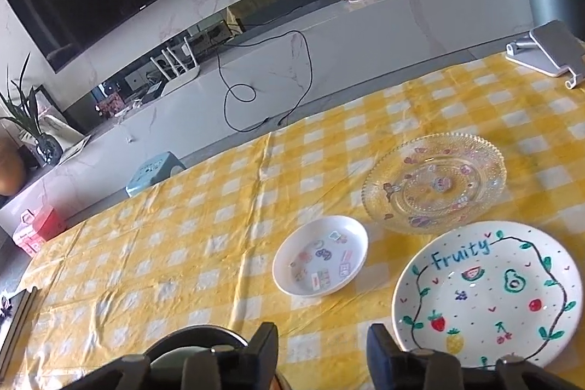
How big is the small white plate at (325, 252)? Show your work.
True size ~ 9.4 cm
Edge pixels: (275, 283), (366, 232)
Size in pixels = sqrt((366 - 275)**2 + (283 - 232)**2) = 104 px
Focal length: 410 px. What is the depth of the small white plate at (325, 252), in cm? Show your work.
Depth = focal length * true size / size in pixels = 410 * 9.4 / 104 = 37.1 cm
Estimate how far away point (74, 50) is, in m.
1.485
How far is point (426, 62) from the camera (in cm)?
144.5
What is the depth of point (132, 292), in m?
0.483
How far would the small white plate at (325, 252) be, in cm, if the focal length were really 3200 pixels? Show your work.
Depth = focal length * true size / size in pixels = 3200 * 9.4 / 104 = 289.2 cm
